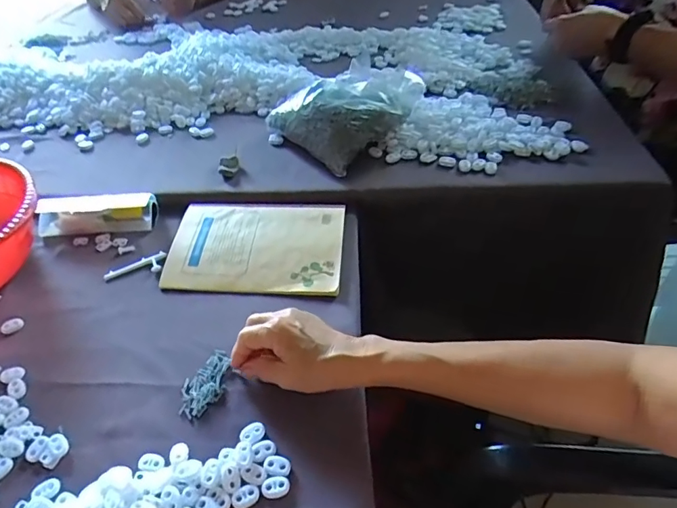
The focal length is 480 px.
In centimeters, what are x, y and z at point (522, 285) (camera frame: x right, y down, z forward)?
(30.4, 5.2, 83.1)

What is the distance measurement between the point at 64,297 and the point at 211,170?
0.260 metres

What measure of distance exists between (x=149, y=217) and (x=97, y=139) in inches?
9.64

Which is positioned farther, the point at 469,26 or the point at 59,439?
the point at 469,26

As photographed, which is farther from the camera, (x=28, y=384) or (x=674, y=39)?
(x=674, y=39)

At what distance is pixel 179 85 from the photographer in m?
0.835

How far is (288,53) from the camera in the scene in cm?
98.8

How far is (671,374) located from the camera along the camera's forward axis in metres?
0.362

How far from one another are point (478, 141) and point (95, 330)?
0.556 meters

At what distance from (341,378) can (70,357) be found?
29.4 cm

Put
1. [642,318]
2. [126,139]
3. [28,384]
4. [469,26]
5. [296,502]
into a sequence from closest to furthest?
1. [296,502]
2. [28,384]
3. [126,139]
4. [642,318]
5. [469,26]

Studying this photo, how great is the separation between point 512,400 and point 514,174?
0.350 meters

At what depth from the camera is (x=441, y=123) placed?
725 millimetres

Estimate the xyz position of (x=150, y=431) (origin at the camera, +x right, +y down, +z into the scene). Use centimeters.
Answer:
(-17.0, 16.0, 42.4)

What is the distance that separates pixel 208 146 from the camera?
29.65 inches

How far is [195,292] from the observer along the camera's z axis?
547 millimetres

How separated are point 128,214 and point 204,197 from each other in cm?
10.6

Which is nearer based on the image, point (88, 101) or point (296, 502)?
point (296, 502)

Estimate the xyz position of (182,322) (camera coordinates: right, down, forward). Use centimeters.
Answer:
(-17.1, 7.5, 51.7)

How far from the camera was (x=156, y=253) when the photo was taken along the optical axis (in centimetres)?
59.2

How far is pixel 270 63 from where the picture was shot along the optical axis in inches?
36.66

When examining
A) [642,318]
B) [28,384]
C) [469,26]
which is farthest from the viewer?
[469,26]

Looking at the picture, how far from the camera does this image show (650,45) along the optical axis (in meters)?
0.762
